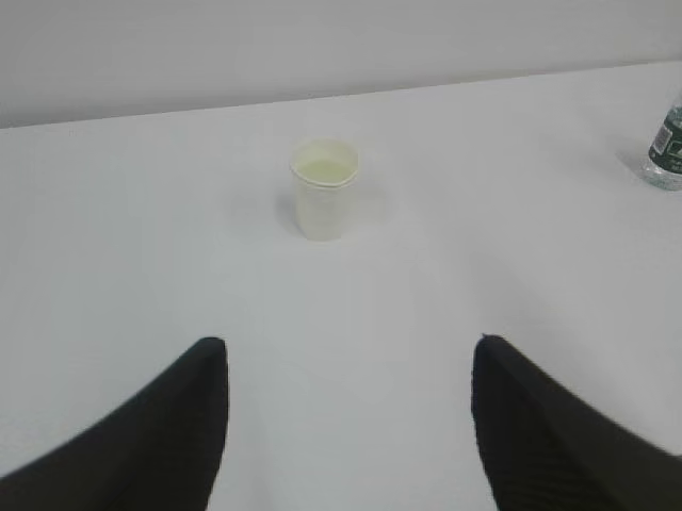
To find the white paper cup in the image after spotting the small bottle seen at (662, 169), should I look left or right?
left

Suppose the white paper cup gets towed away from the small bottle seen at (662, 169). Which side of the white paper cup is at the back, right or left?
right

